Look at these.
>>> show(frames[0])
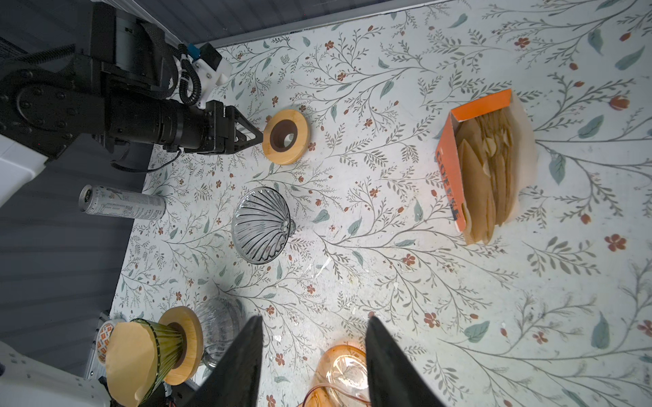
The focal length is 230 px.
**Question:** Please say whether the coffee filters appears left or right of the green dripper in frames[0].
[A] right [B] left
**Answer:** [A] right

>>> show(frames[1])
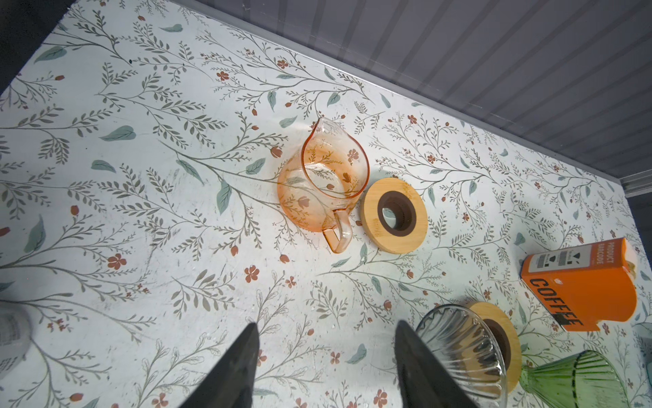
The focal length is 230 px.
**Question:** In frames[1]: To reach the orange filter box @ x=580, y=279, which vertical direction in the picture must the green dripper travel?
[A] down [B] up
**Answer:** [B] up

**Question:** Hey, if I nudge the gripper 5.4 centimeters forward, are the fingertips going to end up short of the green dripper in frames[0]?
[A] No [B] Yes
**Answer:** [B] Yes

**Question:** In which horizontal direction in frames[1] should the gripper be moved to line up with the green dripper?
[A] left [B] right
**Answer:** [B] right

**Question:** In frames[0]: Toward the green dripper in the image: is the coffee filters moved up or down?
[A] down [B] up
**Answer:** [A] down

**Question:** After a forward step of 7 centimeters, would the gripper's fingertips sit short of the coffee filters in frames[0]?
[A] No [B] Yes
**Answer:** [B] Yes

